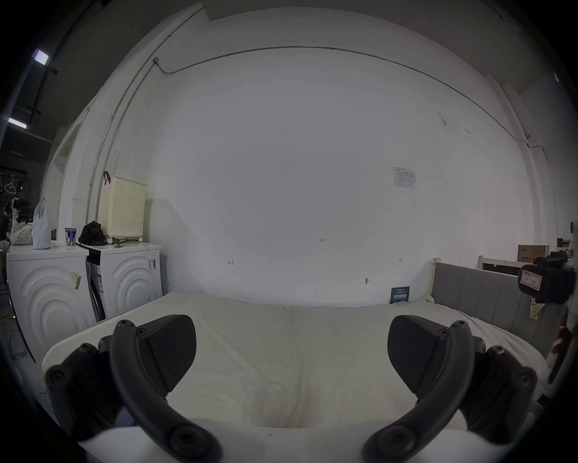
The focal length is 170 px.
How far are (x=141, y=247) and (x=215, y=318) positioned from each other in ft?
2.42

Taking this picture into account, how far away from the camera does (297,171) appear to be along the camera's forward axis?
118.0cm

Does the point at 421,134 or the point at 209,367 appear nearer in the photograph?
the point at 209,367

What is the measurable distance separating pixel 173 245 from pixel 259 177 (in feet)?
2.99

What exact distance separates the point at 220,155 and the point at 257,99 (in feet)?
2.03

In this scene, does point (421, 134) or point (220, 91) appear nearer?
point (421, 134)

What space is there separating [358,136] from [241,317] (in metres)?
1.51

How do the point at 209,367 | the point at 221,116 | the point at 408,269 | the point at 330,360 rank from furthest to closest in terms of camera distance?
the point at 221,116 > the point at 408,269 > the point at 330,360 > the point at 209,367

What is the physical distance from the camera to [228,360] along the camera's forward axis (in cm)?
48.5

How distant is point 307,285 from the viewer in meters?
1.15

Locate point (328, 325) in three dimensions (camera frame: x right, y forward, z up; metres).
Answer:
(0.212, 0.816, -0.498)

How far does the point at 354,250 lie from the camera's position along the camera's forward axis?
1.14 meters

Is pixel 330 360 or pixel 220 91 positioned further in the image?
pixel 220 91

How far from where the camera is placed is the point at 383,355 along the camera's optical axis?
0.51 metres

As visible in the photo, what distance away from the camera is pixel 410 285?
1096 mm

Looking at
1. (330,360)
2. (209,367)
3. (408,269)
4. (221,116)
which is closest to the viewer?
(209,367)

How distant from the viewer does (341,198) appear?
1156mm

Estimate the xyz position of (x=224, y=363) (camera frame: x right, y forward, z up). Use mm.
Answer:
(-230, 462, -465)

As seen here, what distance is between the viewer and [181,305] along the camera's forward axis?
0.86m

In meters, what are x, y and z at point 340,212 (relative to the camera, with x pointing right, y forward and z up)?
(0.355, 1.153, 0.133)

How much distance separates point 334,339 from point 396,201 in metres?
1.05

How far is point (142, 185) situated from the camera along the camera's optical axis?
1058mm

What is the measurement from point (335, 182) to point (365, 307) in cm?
90.5
